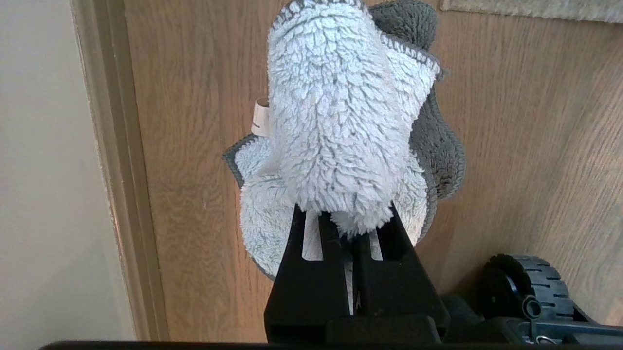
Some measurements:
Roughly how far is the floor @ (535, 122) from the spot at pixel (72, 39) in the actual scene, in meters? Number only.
0.588
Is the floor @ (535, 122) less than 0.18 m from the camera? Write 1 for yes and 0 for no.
0
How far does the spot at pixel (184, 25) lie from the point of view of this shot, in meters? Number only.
0.401
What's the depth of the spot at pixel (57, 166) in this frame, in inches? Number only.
13.0
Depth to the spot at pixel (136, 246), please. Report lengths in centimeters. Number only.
47.5
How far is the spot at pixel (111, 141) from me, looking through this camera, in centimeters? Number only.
39.8
